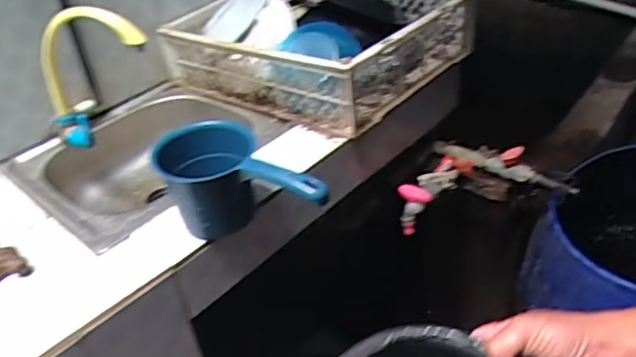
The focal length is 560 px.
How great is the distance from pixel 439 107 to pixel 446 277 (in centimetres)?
45.9

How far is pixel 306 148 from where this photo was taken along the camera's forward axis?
0.953 meters

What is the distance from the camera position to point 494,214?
4.039 feet

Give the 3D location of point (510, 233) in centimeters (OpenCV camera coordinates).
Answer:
(42.6, 12.3, 126.3)

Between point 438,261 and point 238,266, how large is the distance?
0.646 meters

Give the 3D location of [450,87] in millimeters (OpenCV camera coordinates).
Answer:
(256, -177, 1102)

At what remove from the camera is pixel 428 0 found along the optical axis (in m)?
1.055

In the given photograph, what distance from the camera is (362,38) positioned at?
1025 mm

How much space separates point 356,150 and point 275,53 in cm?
21.2

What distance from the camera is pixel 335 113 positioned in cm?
92.4

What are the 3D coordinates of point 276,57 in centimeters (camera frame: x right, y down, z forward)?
(-6.9, -20.0, 91.8)

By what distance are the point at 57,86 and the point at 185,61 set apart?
0.840 feet

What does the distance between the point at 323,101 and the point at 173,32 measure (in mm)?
364

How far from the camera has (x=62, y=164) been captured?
101.1cm

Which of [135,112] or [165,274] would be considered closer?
[165,274]

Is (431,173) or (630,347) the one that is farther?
(431,173)

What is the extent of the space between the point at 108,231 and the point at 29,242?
11.0 cm

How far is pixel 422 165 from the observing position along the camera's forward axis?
115.3 cm

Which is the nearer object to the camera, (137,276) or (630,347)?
(630,347)

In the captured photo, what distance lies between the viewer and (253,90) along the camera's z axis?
3.398 feet

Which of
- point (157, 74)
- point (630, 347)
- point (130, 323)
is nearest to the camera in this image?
point (630, 347)

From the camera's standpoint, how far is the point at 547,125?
4.732 ft

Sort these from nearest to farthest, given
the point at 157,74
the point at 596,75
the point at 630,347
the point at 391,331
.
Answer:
the point at 630,347 < the point at 391,331 < the point at 157,74 < the point at 596,75
